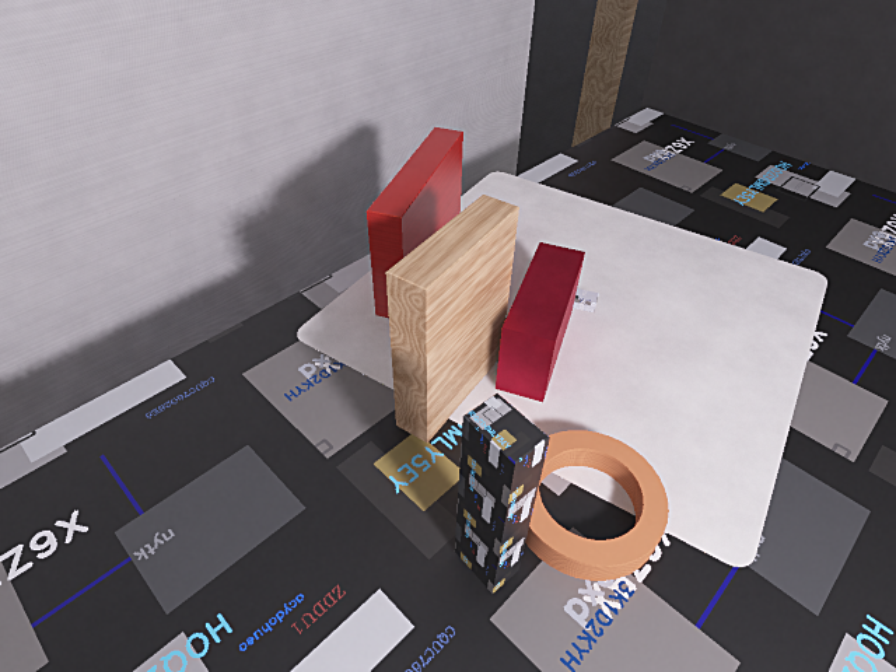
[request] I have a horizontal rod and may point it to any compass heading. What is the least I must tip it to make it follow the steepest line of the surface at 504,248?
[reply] Approximately 90°
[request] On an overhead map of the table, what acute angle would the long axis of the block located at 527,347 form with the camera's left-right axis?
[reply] Approximately 70°
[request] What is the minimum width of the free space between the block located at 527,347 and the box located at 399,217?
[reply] Approximately 4.3 inches
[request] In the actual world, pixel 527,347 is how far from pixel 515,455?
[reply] Approximately 7.8 inches
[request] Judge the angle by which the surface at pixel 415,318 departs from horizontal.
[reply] Approximately 90°
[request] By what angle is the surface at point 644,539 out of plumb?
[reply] Approximately 90°
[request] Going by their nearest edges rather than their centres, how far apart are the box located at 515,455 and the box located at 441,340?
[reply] Approximately 3.4 inches
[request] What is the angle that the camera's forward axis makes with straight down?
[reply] Approximately 46°
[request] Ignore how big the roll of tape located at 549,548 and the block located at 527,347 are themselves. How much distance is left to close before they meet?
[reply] Approximately 2.0 inches
